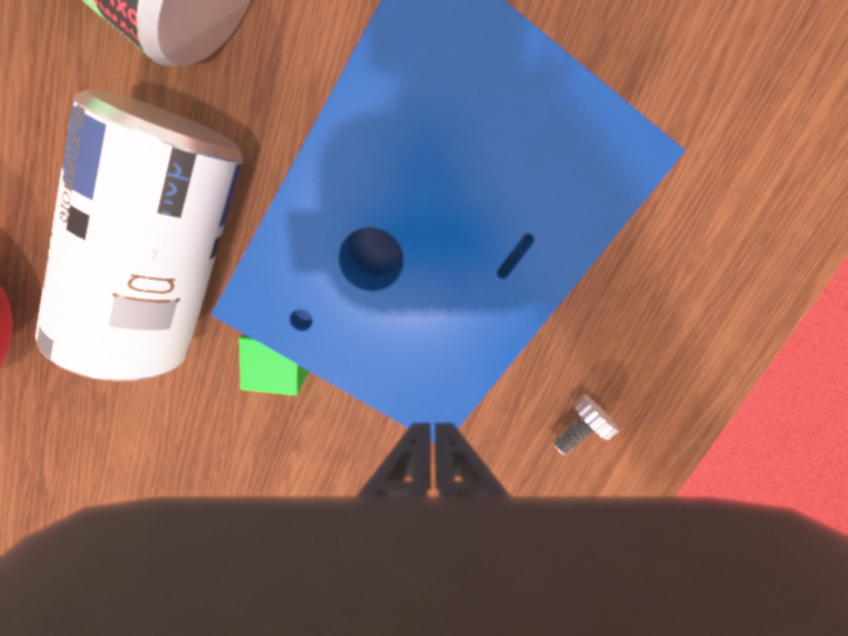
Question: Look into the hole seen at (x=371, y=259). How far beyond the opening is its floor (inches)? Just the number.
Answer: 1.0

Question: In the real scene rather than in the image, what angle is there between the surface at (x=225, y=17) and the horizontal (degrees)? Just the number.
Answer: 90

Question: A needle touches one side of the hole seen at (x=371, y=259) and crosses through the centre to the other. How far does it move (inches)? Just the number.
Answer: 1.0

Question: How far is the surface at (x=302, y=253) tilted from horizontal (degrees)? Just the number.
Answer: 0

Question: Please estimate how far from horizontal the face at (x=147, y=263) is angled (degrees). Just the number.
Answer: 34

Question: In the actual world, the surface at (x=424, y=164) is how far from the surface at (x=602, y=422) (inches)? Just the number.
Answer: 7.1

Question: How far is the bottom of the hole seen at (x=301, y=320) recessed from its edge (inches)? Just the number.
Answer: 0.4

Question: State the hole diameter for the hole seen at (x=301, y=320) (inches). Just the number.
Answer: 0.4

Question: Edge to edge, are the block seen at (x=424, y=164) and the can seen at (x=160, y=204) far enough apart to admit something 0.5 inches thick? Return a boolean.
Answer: true

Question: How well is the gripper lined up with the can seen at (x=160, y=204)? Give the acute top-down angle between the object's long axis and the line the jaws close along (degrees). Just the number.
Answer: 65

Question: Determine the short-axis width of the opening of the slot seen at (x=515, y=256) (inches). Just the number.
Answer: 0.2

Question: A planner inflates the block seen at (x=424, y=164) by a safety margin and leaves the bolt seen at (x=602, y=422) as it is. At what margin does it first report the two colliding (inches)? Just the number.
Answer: 3.0

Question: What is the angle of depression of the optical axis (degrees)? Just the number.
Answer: 70

